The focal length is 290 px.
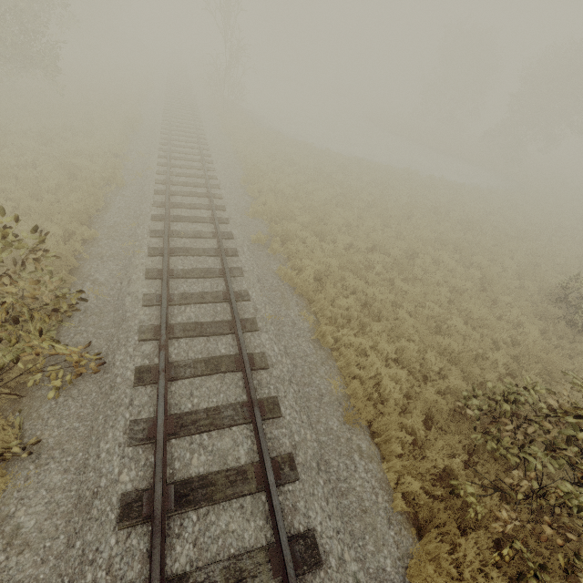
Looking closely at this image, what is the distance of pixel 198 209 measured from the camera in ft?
34.7

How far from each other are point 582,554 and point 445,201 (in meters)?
18.4

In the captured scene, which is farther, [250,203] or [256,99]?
[256,99]

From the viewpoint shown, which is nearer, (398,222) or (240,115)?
(398,222)

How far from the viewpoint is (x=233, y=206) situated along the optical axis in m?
11.5

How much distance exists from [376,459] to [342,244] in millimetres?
7403

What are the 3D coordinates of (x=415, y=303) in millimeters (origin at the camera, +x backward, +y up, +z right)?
(-9391, -396, 4006)

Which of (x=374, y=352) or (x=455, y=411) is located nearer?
(x=455, y=411)

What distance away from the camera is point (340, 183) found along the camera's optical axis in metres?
17.0

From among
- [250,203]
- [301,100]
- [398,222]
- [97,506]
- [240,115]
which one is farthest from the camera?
[301,100]

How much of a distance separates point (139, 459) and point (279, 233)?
27.2ft

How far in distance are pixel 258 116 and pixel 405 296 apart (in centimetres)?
2750

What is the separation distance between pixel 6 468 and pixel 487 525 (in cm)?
754

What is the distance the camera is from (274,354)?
20.9 ft

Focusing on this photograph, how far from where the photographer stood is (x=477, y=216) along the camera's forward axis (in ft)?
55.4

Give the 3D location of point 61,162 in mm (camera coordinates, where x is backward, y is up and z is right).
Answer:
(-12203, 5396, -9629)

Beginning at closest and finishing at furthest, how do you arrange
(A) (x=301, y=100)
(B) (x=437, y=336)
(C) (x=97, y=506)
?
(C) (x=97, y=506)
(B) (x=437, y=336)
(A) (x=301, y=100)

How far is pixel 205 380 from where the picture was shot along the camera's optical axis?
557 centimetres
